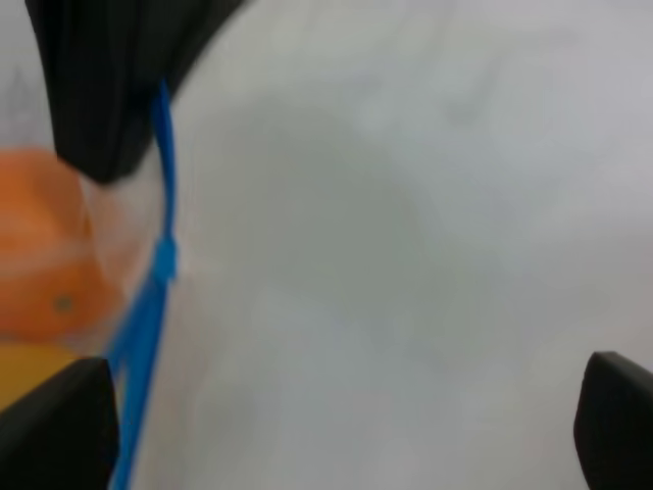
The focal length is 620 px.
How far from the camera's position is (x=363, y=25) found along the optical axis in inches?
12.57

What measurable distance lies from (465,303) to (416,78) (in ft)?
0.376

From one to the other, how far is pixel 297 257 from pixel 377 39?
12.0cm

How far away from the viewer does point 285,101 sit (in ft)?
1.035

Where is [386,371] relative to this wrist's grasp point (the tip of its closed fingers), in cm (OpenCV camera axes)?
(1.9, 2.1, 13.8)

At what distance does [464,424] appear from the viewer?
0.245 metres

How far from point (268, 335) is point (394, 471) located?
80 mm

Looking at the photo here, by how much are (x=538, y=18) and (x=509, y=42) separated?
17 millimetres

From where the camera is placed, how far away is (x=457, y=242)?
270 mm

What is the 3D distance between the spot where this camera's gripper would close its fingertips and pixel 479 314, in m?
0.146

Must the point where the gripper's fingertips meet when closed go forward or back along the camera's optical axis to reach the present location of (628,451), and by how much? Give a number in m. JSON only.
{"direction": "back", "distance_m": 0.033}

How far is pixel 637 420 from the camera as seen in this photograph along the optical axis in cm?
9.4

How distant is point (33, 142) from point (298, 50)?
0.160 m

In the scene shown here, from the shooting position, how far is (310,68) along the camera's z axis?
0.318 metres

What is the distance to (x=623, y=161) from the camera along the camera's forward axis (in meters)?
0.263

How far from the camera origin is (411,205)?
28.2cm

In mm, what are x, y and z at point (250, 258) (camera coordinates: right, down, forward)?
(-39, 5, 294)

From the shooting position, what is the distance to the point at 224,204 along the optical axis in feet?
0.994

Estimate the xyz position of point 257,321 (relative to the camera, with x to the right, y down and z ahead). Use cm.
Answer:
(-3.4, 3.3, 28.4)

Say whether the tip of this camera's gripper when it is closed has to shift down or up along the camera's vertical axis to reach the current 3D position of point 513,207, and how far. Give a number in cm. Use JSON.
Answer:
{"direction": "up", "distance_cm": 4.8}

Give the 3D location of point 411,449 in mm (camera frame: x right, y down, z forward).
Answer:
(32, 80, 247)

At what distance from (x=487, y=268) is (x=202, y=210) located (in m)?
0.138
